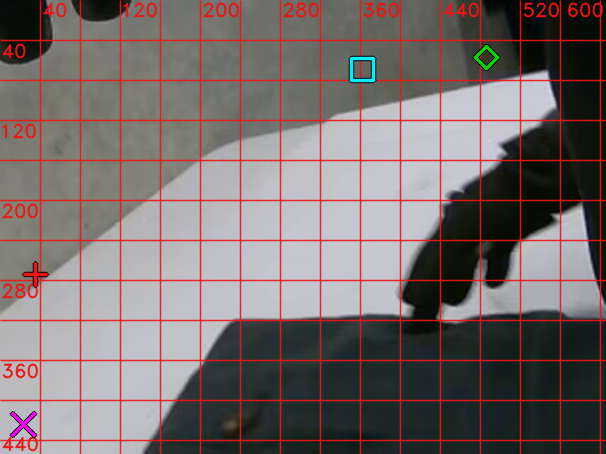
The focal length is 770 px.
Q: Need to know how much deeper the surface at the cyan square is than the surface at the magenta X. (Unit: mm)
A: 867
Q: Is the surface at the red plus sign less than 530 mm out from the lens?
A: No
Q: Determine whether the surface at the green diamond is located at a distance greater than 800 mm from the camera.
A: Yes
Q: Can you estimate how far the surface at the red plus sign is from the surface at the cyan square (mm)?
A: 771
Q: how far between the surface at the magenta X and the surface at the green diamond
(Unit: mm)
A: 1563
